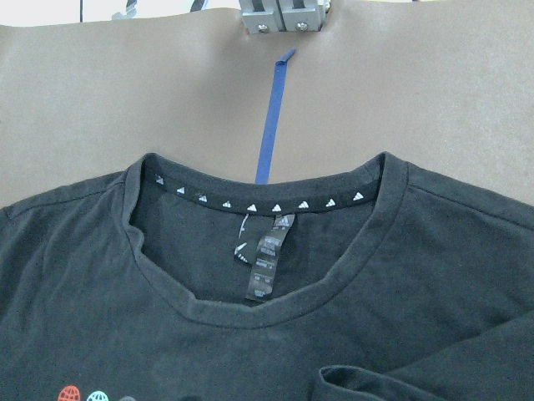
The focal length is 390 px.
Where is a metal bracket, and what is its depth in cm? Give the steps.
Position in the image: (264, 16)
Edge pixels: (243, 16), (325, 16)
Span in pixels = 325 - 243 = 82 px
Actual span ~ 6.6 cm
Depth = focal length * actual span / span in pixels = 390 * 6.6 / 82 = 31.4 cm
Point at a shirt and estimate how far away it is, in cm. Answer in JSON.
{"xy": [377, 283], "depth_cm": 24.2}
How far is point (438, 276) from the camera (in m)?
0.235
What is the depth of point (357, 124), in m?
0.285
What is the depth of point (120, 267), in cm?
28.7
